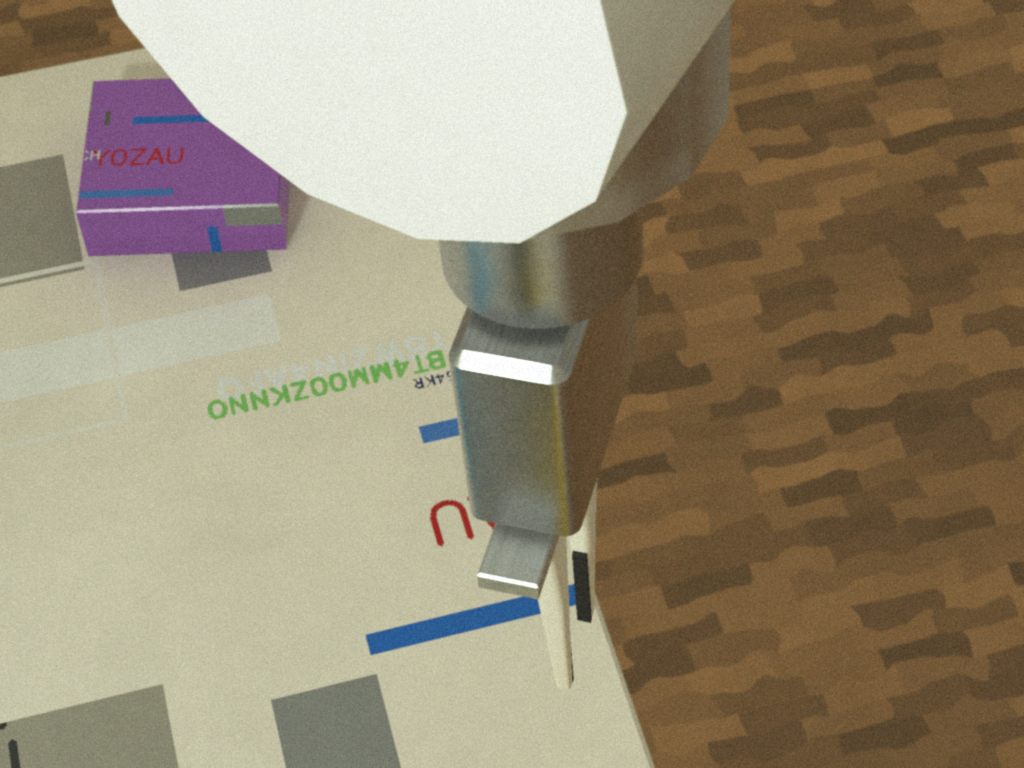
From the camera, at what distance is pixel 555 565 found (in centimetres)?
51.7

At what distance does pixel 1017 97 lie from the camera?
86.73 inches

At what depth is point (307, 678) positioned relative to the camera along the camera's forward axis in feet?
2.45

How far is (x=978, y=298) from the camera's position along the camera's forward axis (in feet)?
6.69

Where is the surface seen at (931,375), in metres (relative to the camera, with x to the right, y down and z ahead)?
(0.407, -0.008, 1.984)

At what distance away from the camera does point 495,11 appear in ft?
1.05

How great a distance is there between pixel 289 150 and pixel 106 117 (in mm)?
520

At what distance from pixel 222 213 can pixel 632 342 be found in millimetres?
371

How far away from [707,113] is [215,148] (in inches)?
19.40

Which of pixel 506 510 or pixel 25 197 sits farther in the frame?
pixel 25 197

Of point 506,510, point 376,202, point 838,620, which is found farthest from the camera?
point 838,620

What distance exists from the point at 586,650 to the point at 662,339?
128.0 centimetres

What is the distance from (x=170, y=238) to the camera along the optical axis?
2.817ft

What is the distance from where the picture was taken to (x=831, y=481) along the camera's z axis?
1.91 meters

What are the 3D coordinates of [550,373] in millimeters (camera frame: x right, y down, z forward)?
(8, -2, 443)

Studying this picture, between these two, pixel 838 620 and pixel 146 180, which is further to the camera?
pixel 838 620

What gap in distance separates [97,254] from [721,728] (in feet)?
3.37

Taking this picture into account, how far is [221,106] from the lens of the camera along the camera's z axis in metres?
0.38

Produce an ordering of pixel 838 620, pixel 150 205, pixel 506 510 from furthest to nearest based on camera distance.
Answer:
pixel 838 620, pixel 150 205, pixel 506 510

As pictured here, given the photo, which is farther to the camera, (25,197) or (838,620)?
(838,620)

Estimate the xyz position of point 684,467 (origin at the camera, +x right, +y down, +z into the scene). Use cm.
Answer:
(16.2, 7.9, 192.6)

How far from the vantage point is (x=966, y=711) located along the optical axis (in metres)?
1.77

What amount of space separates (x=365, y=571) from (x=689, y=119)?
40.9 cm
